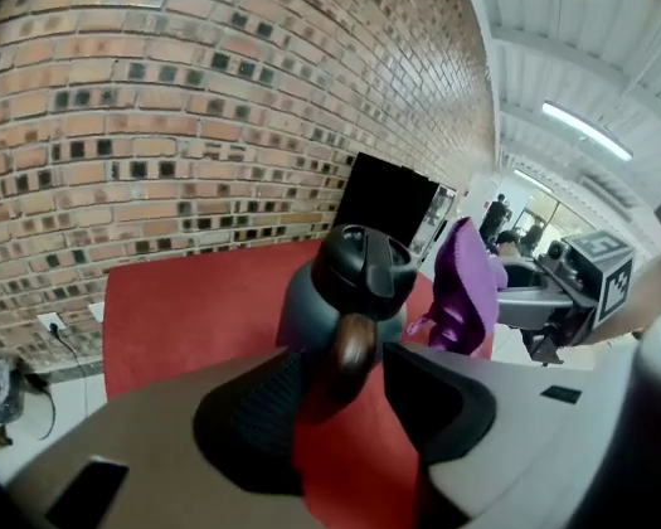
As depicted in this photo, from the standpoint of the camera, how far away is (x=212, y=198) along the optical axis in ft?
1.743

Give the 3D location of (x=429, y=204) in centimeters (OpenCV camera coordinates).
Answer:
(35.3, -21.0, 59.9)

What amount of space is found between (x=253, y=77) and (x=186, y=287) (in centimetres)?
55.7

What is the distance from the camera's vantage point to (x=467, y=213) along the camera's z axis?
137.6 centimetres

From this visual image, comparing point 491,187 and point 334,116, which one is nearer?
point 334,116

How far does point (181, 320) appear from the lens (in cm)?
25.8

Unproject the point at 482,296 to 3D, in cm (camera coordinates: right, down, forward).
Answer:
(11.2, 2.6, 11.6)

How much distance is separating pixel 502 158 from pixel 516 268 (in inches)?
245.65

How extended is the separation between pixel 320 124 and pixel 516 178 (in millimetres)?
6150

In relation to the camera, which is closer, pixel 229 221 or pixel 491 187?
pixel 229 221

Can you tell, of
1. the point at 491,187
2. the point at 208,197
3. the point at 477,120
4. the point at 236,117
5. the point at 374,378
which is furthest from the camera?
the point at 477,120

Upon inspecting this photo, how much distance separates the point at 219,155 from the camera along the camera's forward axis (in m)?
0.463

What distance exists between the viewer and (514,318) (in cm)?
11.6

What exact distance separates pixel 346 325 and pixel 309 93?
70.7 centimetres

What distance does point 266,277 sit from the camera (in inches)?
15.78

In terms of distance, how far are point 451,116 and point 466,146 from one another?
0.852m

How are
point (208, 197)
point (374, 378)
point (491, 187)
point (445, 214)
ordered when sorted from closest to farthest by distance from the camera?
1. point (374, 378)
2. point (208, 197)
3. point (445, 214)
4. point (491, 187)

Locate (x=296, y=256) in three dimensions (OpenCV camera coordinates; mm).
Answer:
(-90, -21, 498)

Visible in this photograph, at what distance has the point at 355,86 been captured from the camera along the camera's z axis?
0.543m

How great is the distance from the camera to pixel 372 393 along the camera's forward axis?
0.869 ft

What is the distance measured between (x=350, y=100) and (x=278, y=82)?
1.007ft

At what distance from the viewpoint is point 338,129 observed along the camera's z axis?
0.641m

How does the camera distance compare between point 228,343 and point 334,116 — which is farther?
point 334,116
